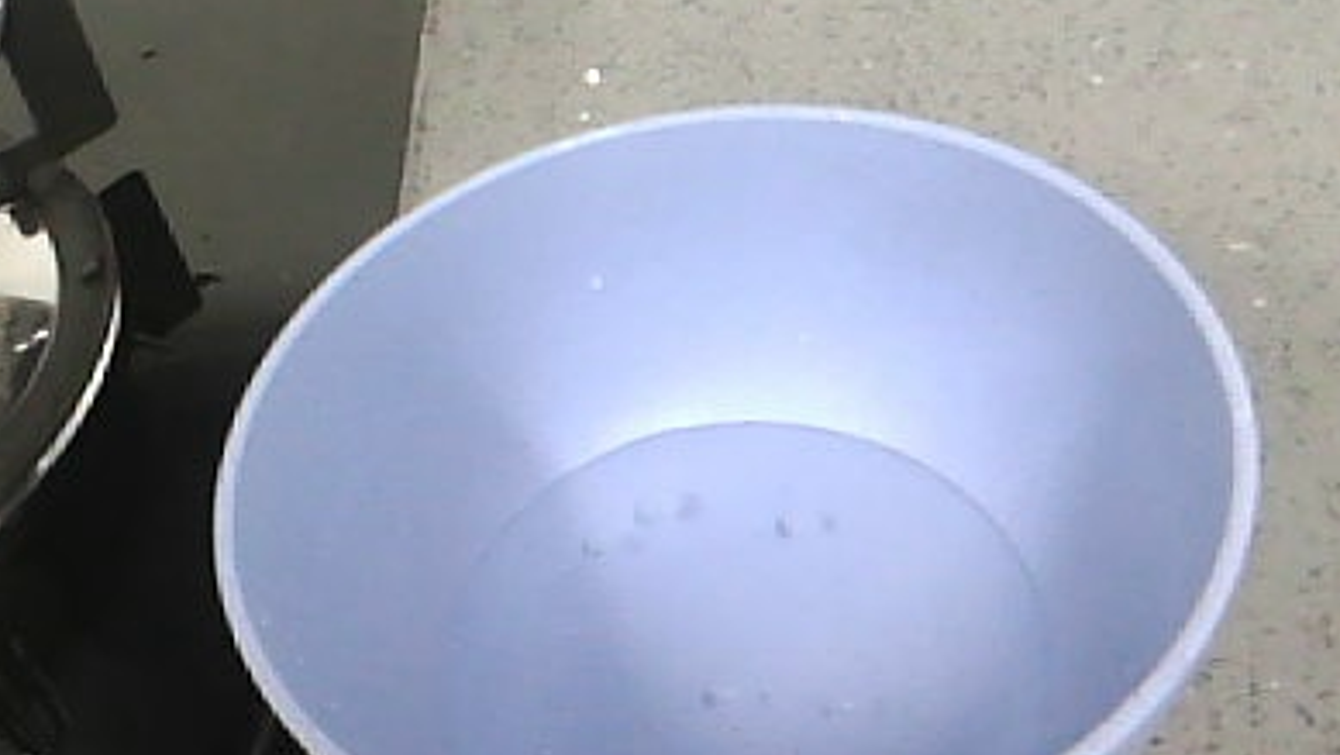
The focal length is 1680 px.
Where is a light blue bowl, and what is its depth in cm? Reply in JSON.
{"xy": [738, 474], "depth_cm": 32.3}
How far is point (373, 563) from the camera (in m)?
0.29
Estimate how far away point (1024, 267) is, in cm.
28.1
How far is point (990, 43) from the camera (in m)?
0.41
